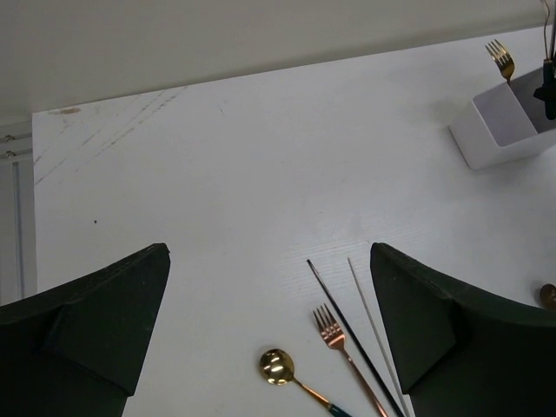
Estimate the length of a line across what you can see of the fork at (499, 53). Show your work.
Actual size ~ 5.6 cm
Endpoints: (492, 41), (512, 75)
Size in pixels = sqrt((512 - 492)**2 + (75 - 41)**2) = 39 px
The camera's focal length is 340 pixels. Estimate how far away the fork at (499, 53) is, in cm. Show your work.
Depth = focal length * actual size / size in pixels = 340 * 5.6 / 39 = 48.8 cm
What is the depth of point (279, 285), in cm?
46.4
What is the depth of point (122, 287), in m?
0.108
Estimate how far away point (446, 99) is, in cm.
59.4
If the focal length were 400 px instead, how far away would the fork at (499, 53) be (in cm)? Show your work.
Depth = focal length * actual size / size in pixels = 400 * 5.6 / 39 = 57.4 cm
